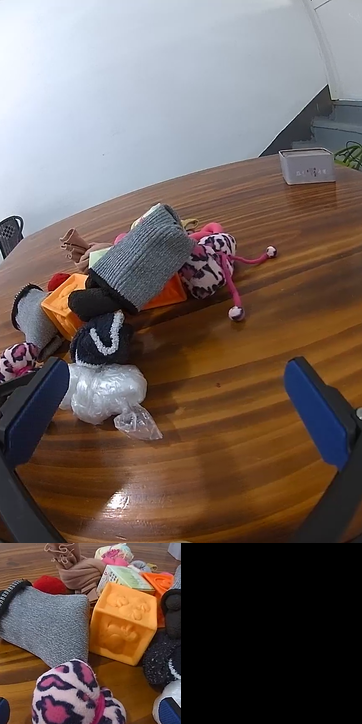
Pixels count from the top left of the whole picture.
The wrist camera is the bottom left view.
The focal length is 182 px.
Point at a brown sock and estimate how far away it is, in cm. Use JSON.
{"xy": [78, 569], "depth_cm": 21.7}
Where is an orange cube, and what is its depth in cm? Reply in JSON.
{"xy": [125, 622], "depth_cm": 14.4}
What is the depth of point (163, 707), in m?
0.102
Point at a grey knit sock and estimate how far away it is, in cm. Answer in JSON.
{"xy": [46, 624], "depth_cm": 14.7}
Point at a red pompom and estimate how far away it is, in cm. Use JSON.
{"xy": [49, 585], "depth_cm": 20.0}
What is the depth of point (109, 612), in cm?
14.2
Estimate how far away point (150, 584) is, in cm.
19.5
